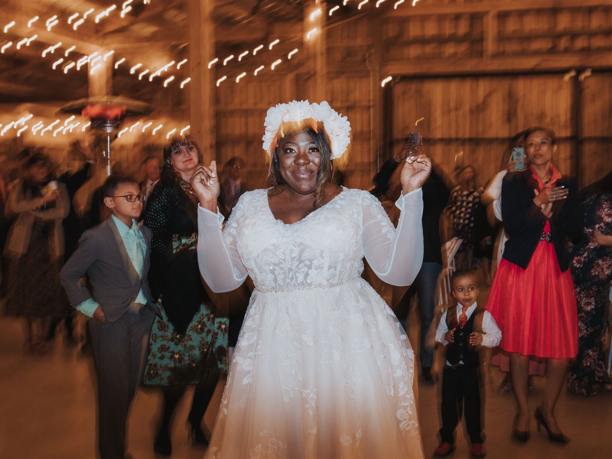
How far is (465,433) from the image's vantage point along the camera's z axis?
3862mm

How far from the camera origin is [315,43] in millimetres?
9391

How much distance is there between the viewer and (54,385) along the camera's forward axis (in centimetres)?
486

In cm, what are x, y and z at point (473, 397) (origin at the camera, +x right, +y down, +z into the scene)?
(84, 84, 343)

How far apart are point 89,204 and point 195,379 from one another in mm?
3164

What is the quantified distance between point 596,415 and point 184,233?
9.10ft

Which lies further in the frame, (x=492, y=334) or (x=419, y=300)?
(x=419, y=300)

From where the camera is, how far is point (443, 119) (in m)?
12.3

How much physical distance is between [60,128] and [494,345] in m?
12.8

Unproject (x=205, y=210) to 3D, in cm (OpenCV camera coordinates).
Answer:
(-35, -7, 236)

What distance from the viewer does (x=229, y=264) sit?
2.41 m

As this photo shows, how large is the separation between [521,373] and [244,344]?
203 cm

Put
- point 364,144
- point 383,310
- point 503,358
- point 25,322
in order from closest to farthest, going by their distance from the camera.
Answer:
point 383,310 → point 503,358 → point 25,322 → point 364,144

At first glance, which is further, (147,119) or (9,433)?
(147,119)

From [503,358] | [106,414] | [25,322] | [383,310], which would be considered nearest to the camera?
[383,310]

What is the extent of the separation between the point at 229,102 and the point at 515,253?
31.6 ft

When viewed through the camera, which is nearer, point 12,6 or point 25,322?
point 25,322

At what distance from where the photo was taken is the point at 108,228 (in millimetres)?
3171

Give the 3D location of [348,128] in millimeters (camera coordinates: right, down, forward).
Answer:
(153, -364, 2475)

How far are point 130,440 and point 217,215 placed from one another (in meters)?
1.98

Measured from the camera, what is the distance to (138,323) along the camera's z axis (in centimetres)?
319

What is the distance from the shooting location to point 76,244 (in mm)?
5913

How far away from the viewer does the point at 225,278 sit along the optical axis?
95.7 inches
